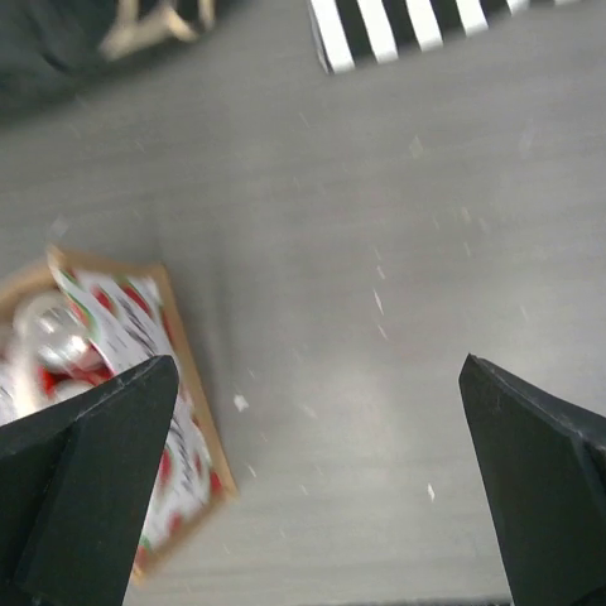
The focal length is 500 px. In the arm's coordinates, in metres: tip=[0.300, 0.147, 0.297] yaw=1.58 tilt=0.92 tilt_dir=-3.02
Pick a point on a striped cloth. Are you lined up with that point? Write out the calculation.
Striped cloth: pixel (357, 32)
Spot straight below the gripper: (367, 340)
Error right in the image ≈ -0.006 m
Error up in the image ≈ 0.262 m
Image right, in the arm's axes = (cos(yaw), sin(yaw)) = (cos(1.58), sin(1.58)) = (-0.009, 1.000)
Image up, in the arm's axes = (-sin(yaw), cos(yaw)) = (-1.000, -0.009)
Move = error right × image right + error up × image up = -0.006 × (-0.009, 1.000) + 0.262 × (-1.000, -0.009) = (-0.262, -0.008) m
New position = tip + move = (0.300, 0.147) + (-0.262, -0.008) = (0.038, 0.139) m
Distance to move = √((-0.262)² + (-0.008)²) = 0.262 m
Lined up (within 0.02 m)? 0.262 ≥ 0.02, so no
